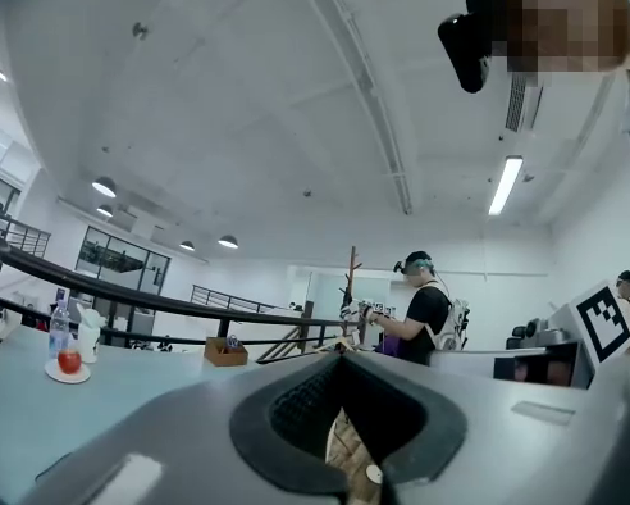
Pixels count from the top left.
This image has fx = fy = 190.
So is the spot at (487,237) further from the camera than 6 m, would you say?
no
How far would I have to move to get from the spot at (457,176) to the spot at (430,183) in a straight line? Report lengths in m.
0.51 m
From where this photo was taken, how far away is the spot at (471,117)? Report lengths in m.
1.66 m
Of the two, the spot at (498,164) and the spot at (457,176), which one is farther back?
the spot at (457,176)
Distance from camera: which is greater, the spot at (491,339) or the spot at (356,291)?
the spot at (356,291)
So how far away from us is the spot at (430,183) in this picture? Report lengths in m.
3.07 m
